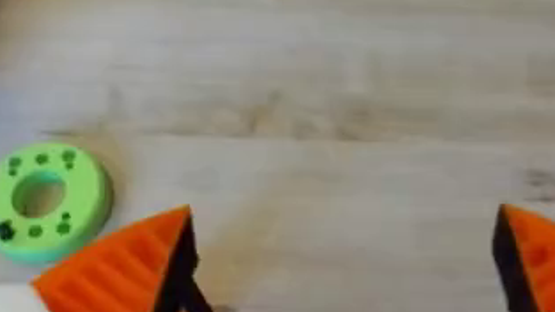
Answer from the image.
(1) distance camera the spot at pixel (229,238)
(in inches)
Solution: Looks like 18.0 in.
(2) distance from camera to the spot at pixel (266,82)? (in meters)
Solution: It's about 0.524 m away.
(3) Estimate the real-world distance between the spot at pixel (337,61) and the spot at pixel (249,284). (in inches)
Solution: About 7.8 in, straight-line.
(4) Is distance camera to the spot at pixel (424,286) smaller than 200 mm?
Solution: no
